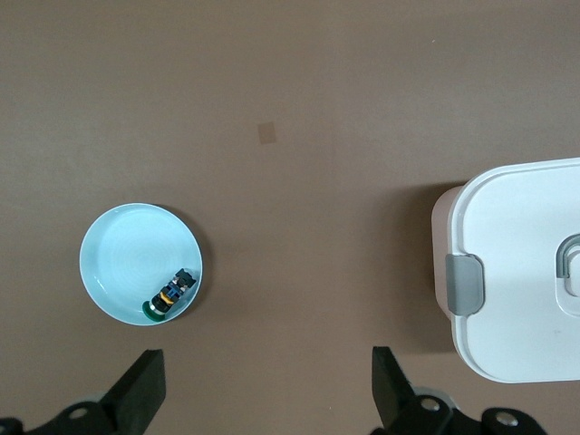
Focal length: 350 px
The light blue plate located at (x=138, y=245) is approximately 186 mm in width.
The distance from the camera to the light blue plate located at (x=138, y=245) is 534 mm.
